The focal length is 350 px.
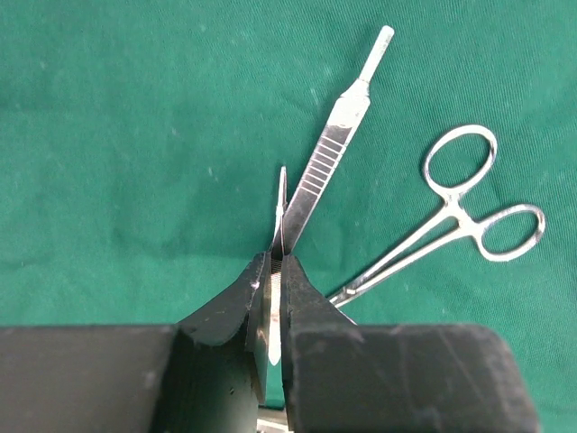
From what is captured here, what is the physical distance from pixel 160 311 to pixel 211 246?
0.05 m

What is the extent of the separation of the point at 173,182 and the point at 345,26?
0.08m

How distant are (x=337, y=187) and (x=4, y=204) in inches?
5.34

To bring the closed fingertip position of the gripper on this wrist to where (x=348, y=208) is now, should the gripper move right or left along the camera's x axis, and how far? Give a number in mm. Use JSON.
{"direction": "right", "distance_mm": 29}

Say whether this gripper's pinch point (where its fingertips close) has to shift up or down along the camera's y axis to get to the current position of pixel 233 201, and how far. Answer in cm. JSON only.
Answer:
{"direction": "up", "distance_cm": 2.4}

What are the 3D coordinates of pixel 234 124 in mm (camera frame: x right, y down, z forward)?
(-20, -35, 127)

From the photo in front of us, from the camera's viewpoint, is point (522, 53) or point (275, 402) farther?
point (275, 402)

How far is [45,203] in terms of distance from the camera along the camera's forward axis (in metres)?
0.14

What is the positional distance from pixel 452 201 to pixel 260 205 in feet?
0.25

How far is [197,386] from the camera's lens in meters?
0.05

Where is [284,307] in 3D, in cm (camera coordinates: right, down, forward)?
(-0.2, 2.2, 8.9)

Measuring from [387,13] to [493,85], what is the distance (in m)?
0.04

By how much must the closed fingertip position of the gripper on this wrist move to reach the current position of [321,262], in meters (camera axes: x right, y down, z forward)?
(0.019, 0.002, 0.005)

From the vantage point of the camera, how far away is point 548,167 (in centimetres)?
13.2

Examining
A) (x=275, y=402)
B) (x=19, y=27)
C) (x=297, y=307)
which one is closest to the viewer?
(x=297, y=307)

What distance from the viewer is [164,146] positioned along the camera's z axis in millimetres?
131

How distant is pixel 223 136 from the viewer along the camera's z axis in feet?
0.42

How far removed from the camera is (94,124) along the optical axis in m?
0.13

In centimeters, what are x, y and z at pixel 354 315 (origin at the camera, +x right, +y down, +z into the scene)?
(3.0, 4.4, 16.7)

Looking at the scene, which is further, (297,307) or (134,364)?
(297,307)

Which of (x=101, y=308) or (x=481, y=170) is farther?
(x=101, y=308)

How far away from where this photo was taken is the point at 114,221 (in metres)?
0.15

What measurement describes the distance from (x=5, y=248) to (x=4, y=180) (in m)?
0.03

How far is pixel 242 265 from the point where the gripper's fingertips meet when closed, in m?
0.02

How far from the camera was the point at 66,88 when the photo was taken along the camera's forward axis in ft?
0.40

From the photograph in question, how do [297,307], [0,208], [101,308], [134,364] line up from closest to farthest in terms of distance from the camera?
1. [134,364]
2. [297,307]
3. [0,208]
4. [101,308]

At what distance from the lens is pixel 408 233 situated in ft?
0.48
